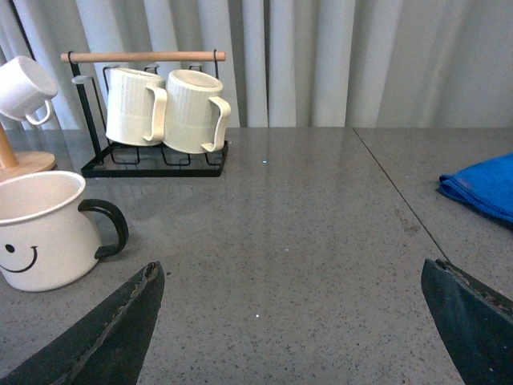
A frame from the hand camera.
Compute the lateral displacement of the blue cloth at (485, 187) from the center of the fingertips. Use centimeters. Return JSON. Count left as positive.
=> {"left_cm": -29.5}
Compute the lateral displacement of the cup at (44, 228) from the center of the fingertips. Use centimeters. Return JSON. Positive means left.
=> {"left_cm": 18.8}
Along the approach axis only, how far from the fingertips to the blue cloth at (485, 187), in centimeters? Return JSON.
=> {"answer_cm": 29.6}
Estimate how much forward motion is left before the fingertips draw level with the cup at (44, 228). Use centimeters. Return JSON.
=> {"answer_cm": 14.2}
